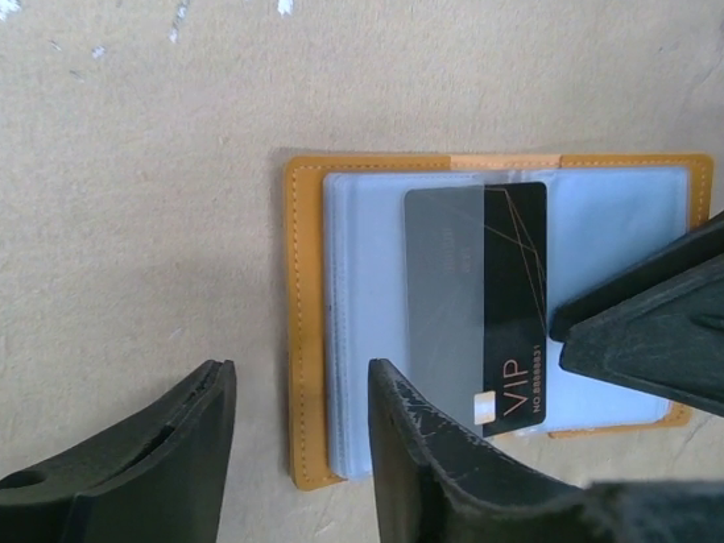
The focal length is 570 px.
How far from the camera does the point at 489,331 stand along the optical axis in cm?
19.0

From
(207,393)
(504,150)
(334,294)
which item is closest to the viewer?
(207,393)

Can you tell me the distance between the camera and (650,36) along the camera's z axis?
0.222 meters

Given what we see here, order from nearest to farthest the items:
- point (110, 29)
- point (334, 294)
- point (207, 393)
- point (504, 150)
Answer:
point (207, 393) < point (110, 29) < point (334, 294) < point (504, 150)

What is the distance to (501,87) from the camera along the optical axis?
0.196 m

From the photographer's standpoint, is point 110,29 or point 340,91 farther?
point 340,91

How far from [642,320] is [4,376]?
0.173m

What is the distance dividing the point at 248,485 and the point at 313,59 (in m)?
0.131

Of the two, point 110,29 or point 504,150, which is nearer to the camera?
point 110,29

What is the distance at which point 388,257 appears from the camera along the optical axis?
6.77 inches

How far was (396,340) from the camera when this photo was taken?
0.176 meters

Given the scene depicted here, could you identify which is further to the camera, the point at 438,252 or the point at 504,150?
the point at 504,150

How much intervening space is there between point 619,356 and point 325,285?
87 mm

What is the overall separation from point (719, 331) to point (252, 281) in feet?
0.428

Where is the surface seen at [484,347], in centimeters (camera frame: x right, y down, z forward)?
(4.0, 2.5, 19.0)

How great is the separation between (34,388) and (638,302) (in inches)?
6.57

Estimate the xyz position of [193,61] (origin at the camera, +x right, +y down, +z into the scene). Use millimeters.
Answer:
(-46, -57, 152)

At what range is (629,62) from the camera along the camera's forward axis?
219mm

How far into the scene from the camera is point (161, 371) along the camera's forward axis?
0.158 meters

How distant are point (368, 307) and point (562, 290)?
0.072 meters

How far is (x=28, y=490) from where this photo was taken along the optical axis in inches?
2.41

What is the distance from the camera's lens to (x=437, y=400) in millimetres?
185

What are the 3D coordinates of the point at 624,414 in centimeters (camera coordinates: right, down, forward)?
(9.6, 5.3, 21.2)
